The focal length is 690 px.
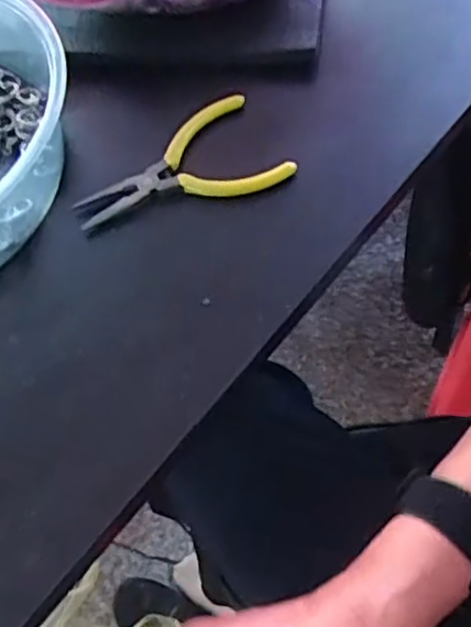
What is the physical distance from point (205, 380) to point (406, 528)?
0.115 meters

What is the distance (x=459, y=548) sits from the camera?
276mm

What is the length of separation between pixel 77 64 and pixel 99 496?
27.8 centimetres

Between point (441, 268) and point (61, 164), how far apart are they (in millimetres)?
695

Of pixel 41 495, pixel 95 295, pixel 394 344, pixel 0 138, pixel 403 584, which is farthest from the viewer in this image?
pixel 394 344

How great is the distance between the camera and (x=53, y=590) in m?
0.295

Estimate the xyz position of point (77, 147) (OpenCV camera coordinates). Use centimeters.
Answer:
(-9.7, -10.2, 44.7)

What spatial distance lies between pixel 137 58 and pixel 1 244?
6.04 inches

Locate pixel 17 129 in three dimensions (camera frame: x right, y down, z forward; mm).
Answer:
(-130, -110, 433)

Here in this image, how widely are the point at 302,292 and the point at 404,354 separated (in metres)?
0.853

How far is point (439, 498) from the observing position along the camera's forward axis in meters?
0.286

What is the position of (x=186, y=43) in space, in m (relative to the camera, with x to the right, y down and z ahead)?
(-0.029, -0.165, 0.437)

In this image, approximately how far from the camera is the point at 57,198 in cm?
41.7

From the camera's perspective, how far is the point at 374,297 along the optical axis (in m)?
1.237

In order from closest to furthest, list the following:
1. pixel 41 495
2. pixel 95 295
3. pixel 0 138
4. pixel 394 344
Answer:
pixel 41 495, pixel 95 295, pixel 0 138, pixel 394 344

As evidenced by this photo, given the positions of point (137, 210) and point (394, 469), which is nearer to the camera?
point (137, 210)

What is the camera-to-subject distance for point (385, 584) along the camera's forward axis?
0.272 m

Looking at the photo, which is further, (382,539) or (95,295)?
(95,295)

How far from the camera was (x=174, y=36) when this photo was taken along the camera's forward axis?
0.436m

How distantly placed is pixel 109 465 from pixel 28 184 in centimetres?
17.9

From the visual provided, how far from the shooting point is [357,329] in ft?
3.976

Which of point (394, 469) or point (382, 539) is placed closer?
point (382, 539)

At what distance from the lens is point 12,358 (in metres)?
0.355
